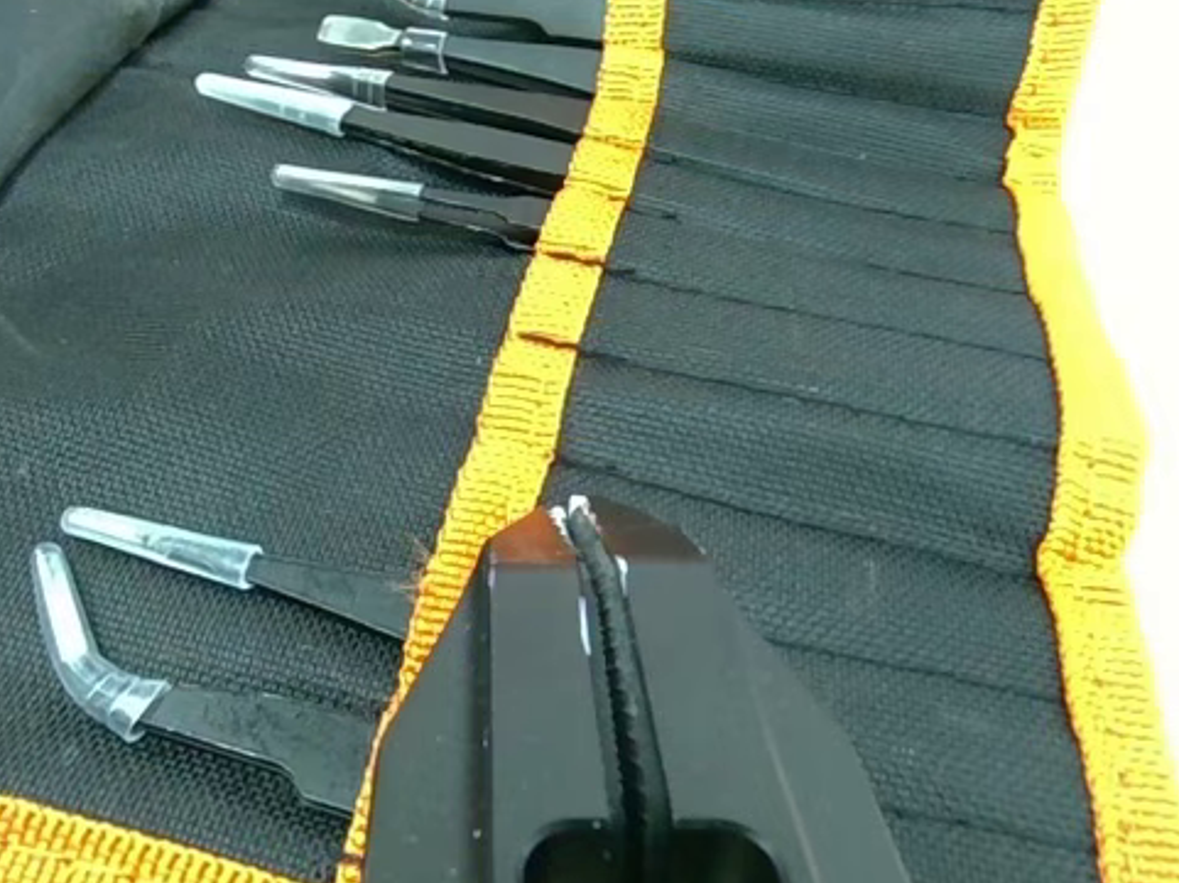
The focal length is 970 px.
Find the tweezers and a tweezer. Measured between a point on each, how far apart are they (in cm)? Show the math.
Tweezers: pixel (535, 114), depth ≈ 15.2 cm
Tweezer: pixel (513, 158), depth ≈ 14.5 cm
Offset in the image plane ≈ 1.0 cm
Depth offset = 15.2 - 14.5 = 0.7 cm
Total distance = √(offset in the image plane² + depth offset²) = √(1.0² + 0.7²) = 1.2 cm
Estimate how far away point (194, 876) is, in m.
0.090
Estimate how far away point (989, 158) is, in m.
0.150
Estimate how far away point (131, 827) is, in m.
0.093
